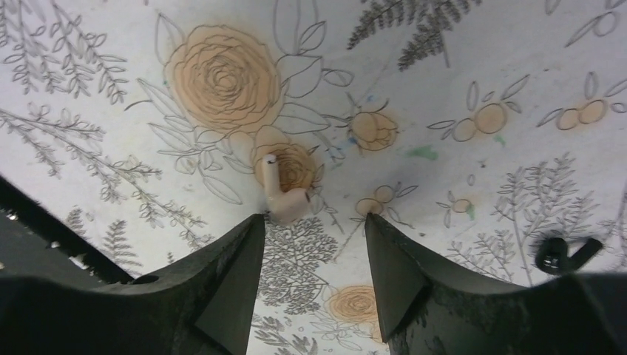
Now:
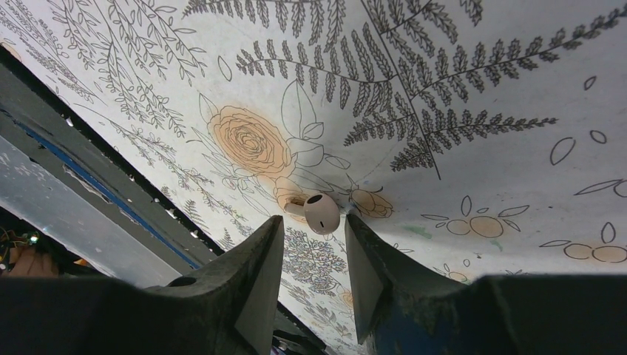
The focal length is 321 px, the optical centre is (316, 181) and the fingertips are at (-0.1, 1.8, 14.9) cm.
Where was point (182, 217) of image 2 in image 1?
[99, 263]
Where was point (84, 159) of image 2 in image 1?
out of view
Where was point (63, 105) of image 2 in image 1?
out of view
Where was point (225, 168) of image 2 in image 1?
[183, 138]
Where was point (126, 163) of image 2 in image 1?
[7, 186]
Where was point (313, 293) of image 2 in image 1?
[289, 319]
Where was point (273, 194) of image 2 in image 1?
[249, 162]
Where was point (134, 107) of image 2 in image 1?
[40, 67]
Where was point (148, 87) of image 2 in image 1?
[73, 22]
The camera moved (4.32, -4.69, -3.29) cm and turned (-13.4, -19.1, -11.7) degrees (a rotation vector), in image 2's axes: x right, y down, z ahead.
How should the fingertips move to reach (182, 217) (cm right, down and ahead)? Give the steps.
Same point in image 1: (99, 263)
Lens distortion: small
Without the rotation = (99, 263) rotated by (13.4, 19.1, 11.7) degrees = (229, 152)
Disparity in y = 152 − 217 = -65 px
Pixels from centre = 152 − 181 = -29 px
Depth = (focal length × move down − pixels from centre × move ahead) ÷ disparity = (321 × (-4.69) − (-29) × (-3.29)) ÷ (-65) = (-1505.49 − 95.41) ÷ (-65) = -1600.9 ÷ (-65) = 24.6 cm
Right of the camera = (x − centre x) × depth ÷ focal length = (182 − 316) × 24.6 ÷ 321 = -10.3 cm
Down from the camera = (y − centre y) × depth ÷ focal length = (217 − 181) × 24.6 ÷ 321 = 2.8 cm
From the fingertips = (right, down, depth) − fingertips = (-10.3, 2.8, 24.6) − (-0.1, 1.8, 14.9) = (-10.2, 1.0, 9.7) cm
Between the fingers? no
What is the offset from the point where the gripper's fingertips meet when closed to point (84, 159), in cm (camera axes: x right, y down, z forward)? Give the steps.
Same point in image 1: out of view, so can't triangulate
Depth ≈ 23.4 cm
Right of the camera ≈ -17.1 cm
Down from the camera ≈ -1.6 cm
From the fingertips = (right, down, depth) − fingertips = (-17.1, -1.6, 23.4) − (-0.1, 1.8, 14.9) = (-17.0, -3.4, 8.5) cm
Between the fingers? no
